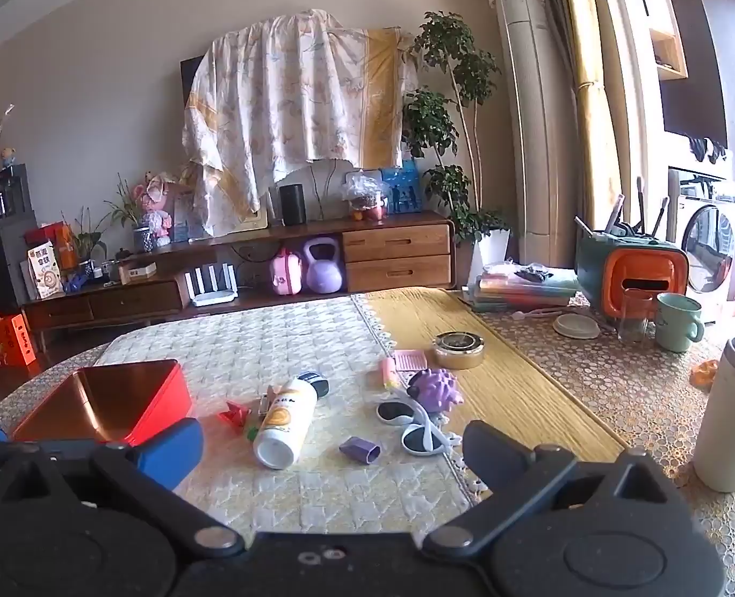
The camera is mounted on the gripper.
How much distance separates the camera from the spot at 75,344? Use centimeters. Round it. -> Approximately 191 cm.
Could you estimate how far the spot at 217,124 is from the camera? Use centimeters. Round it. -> Roughly 181 cm.
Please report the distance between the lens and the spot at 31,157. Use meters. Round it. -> The camera is 1.80 m from the spot at 31,157.
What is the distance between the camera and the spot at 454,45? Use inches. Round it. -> Estimated at 64 in.
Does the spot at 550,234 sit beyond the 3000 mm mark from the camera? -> no
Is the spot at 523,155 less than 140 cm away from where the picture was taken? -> no
